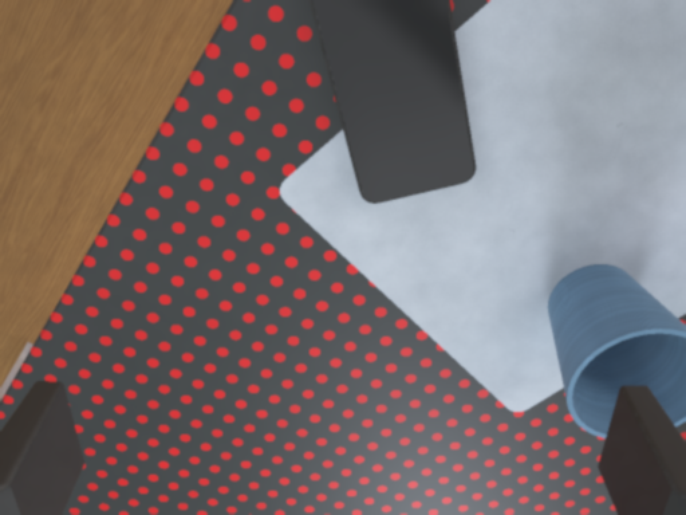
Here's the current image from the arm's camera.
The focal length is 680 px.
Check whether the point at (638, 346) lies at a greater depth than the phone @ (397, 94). Yes
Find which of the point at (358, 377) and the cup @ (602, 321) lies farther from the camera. point at (358, 377)
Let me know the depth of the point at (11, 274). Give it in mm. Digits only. 1425
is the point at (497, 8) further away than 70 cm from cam No
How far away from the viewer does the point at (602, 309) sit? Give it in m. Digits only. 0.392
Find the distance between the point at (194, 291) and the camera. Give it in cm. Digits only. 44.3
